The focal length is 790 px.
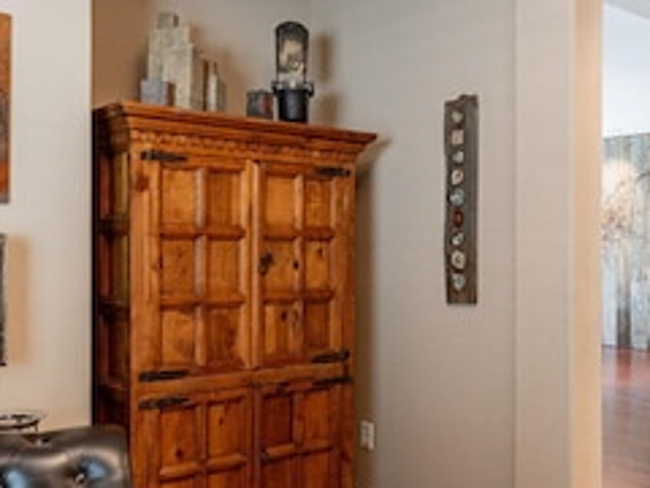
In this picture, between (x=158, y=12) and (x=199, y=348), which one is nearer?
(x=199, y=348)

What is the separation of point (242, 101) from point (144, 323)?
1.51m

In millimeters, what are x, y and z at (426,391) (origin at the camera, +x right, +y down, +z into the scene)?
(503, 714, 3795)

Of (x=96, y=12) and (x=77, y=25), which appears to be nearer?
(x=77, y=25)

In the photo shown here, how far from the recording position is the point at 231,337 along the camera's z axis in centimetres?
338

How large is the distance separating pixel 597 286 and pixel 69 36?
2239mm

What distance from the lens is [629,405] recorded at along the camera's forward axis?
6449 mm

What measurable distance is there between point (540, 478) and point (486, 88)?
5.56ft

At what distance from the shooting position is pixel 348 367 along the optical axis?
3761 mm

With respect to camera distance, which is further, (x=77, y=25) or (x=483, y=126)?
(x=483, y=126)

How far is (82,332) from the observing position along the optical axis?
3.00m

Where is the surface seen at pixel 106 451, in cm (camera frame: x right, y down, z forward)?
(-56, 54, 209)

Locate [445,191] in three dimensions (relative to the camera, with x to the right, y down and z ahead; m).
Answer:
(0.58, -0.25, 3.69)

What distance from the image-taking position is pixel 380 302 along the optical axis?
4.08m

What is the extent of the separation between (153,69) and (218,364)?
133cm

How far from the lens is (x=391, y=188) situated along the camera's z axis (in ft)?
13.1

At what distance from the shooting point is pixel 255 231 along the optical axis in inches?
135

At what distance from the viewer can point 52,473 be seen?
2016 millimetres

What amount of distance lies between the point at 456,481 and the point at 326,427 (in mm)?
652

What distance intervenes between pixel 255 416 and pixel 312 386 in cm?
33

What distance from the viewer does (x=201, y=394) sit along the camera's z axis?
129 inches
